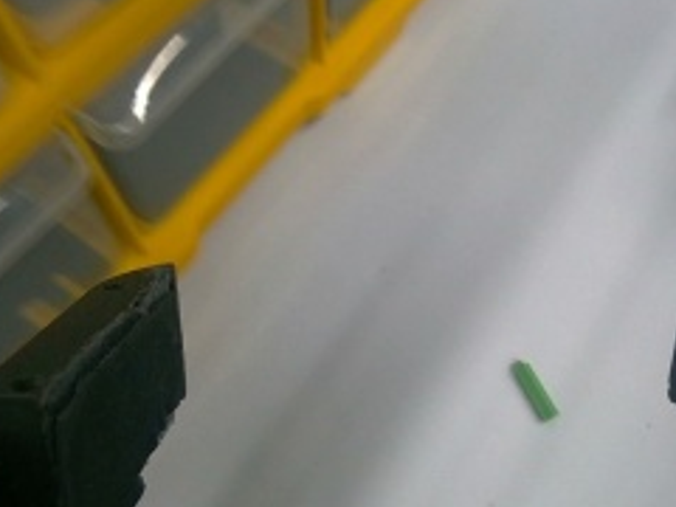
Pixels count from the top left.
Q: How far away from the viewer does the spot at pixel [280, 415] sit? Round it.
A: 0.24 m
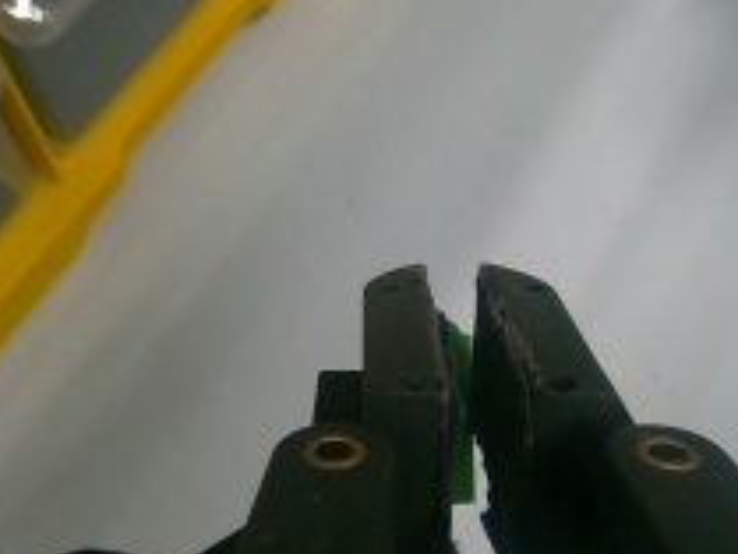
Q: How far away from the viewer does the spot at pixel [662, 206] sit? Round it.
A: 0.30 m
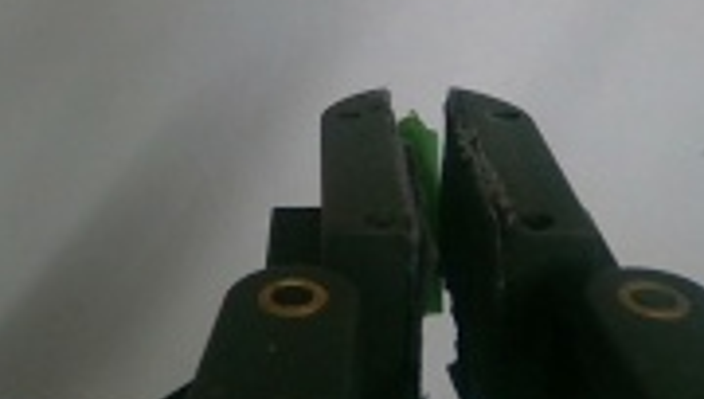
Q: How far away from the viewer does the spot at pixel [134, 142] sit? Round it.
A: 0.16 m
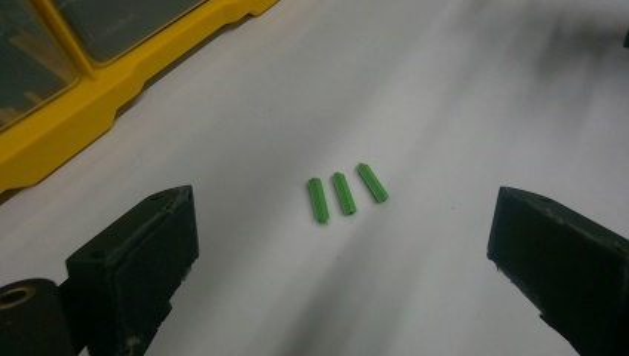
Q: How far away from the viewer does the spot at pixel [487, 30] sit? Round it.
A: 0.28 m
